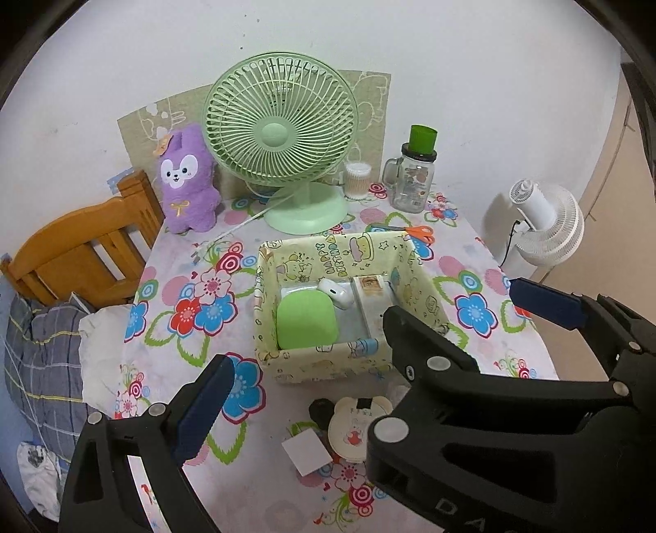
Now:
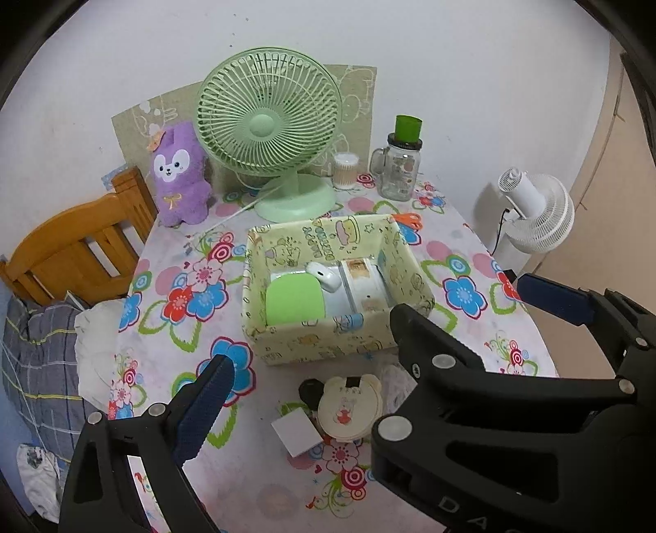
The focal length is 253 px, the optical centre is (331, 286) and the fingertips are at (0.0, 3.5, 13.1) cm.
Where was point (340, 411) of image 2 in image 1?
[350, 432]
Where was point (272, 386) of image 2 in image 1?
[282, 405]
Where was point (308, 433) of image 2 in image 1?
[318, 453]
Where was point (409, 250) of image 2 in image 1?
[424, 270]
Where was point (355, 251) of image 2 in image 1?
[368, 268]
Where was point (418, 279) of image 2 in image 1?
[433, 302]
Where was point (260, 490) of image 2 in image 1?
[268, 506]
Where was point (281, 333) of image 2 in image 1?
[295, 358]
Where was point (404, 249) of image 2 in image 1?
[420, 269]
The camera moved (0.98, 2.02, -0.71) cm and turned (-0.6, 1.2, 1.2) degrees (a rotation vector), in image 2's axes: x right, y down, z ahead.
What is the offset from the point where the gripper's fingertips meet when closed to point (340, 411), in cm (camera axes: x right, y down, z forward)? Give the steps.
In image 1: (350, 432)
Lens distortion: too large to triangulate
Depth by eye ≈ 25.2 cm
Right of the camera ≈ 1.0 cm
Down from the camera ≈ 13.7 cm
Offset = (right, down, depth) - fingertips = (1.0, 13.7, 25.2) - (0.0, 3.5, 13.1) = (1.0, 10.2, 12.1) cm
Between the fingers? no
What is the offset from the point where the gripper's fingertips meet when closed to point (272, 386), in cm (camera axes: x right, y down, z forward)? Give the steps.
In image 1: (282, 405)
Lens distortion: too large to triangulate
Depth by eye ≈ 28.8 cm
Right of the camera ≈ -7.2 cm
Down from the camera ≈ 12.3 cm
Offset = (right, down, depth) - fingertips = (-7.2, 12.3, 28.8) - (0.0, 3.5, 13.1) = (-7.2, 8.8, 15.7) cm
Between the fingers? no
